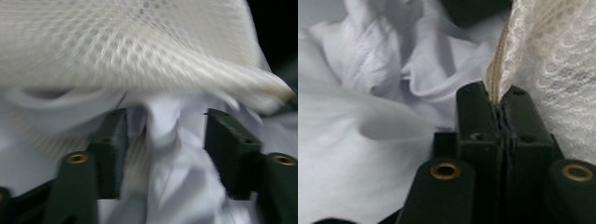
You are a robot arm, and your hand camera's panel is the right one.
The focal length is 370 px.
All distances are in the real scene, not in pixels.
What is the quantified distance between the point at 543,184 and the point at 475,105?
0.028 m

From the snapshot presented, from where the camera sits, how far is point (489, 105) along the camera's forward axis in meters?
0.101

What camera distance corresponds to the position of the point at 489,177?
0.083 m

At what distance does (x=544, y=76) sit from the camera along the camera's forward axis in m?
0.148

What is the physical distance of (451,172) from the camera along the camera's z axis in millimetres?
76

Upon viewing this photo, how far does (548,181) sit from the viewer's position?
7.4 centimetres

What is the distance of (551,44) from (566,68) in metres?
0.012

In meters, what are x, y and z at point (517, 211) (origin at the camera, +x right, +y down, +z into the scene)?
(0.016, 0.022, 0.083)

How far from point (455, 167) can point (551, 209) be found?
2.0 centimetres

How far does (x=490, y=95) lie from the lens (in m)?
0.114

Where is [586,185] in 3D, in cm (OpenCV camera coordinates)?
(2.7, 1.4, 7.0)

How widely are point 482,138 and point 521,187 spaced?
14 mm

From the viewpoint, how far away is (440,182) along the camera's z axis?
71 mm

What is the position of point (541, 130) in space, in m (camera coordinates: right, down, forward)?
(0.022, 0.004, 0.085)

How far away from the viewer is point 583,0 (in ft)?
0.507

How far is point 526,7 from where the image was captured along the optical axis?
4.67 inches
